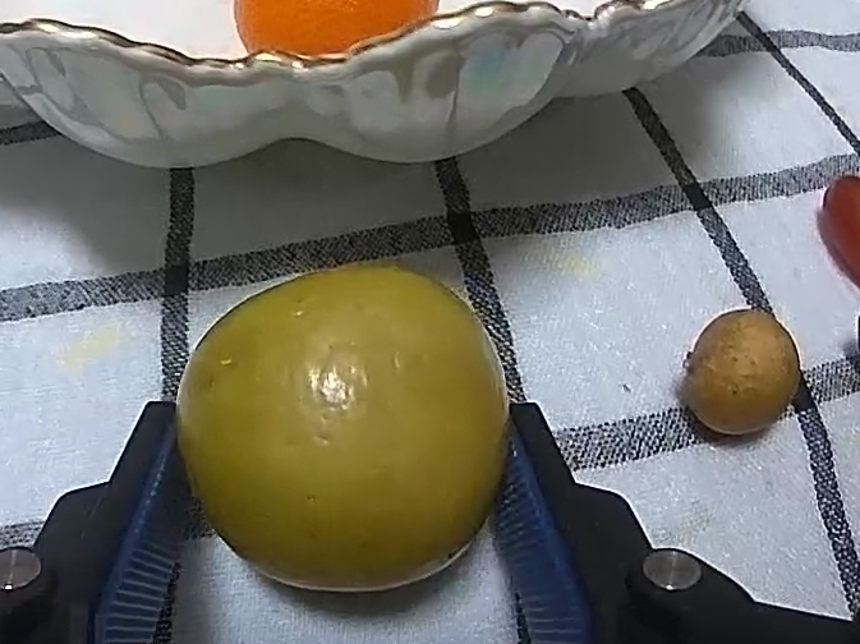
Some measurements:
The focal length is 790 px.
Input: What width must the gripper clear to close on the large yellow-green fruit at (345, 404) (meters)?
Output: around 0.043 m
